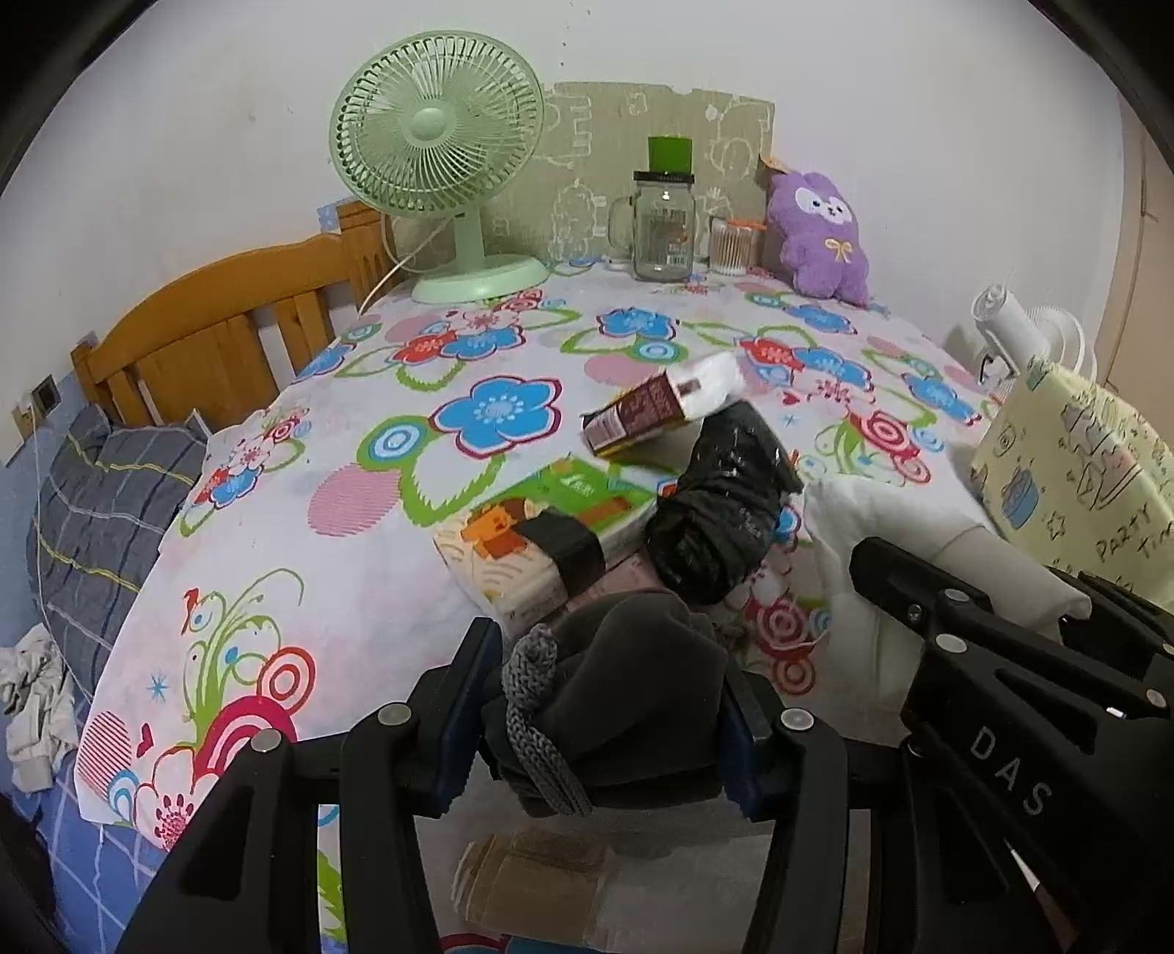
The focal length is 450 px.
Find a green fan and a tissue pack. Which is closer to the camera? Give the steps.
Green fan: pixel (441, 155), depth ≈ 30.5 cm
Tissue pack: pixel (544, 536), depth ≈ 15.0 cm
Compare the depths: 15.0 < 30.5
Closer: tissue pack
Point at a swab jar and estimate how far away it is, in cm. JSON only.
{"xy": [734, 246], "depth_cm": 50.2}
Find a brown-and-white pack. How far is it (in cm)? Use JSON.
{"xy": [661, 404], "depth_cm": 17.9}
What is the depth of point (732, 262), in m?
0.523
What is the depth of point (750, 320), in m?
0.393
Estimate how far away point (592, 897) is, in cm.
8.3
